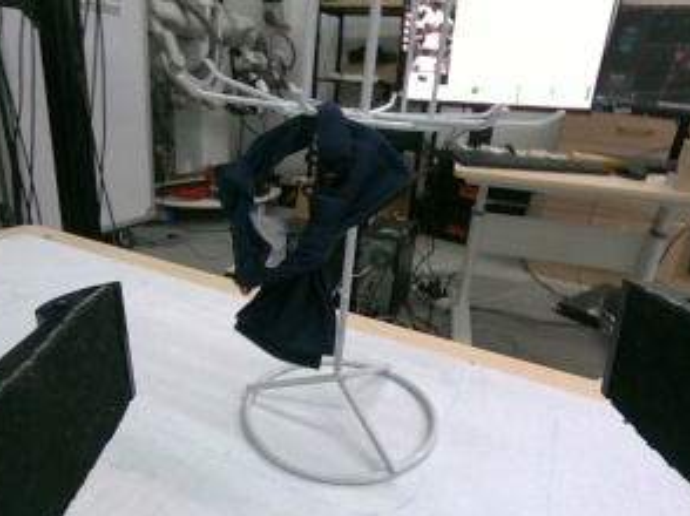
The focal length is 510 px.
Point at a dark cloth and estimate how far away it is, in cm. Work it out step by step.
Location: (285, 320)
Edges: (242, 331), (341, 111)
Apparent span = √((341 − 242)² + (331 − 111)²) = 241 px
Physical span ≈ 11.4 cm
Distance from the camera = focal length × physical span ÷ apparent span = 510 × 11.4 ÷ 241 = 24.1 cm
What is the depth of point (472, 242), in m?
1.827
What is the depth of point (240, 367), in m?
0.414
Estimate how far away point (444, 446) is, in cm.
33.8
